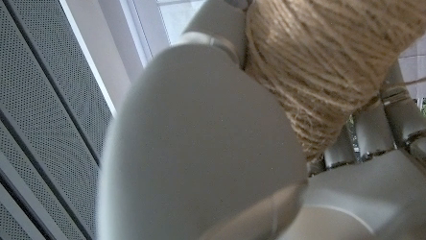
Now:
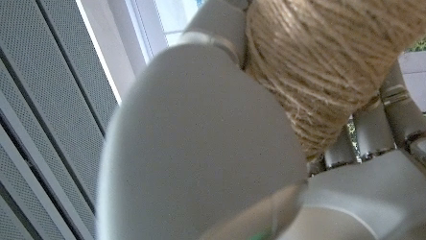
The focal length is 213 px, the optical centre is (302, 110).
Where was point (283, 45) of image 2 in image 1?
moved
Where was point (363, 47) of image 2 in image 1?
moved
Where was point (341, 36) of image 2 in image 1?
moved
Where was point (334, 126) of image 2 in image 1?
moved
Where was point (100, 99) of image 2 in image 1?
[71, 87]
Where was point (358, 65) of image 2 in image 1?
moved
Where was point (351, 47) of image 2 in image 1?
moved
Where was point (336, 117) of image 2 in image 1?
moved
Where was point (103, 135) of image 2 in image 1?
[76, 128]
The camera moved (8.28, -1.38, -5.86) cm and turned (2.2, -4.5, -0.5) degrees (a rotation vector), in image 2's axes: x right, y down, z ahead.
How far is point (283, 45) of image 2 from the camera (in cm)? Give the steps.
Same point in image 1: it moved, so can't triangulate
Estimated depth ≈ 7.4 cm
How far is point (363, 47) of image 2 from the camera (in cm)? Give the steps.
Same point in image 1: it moved, so can't triangulate
Estimated depth ≈ 7.2 cm
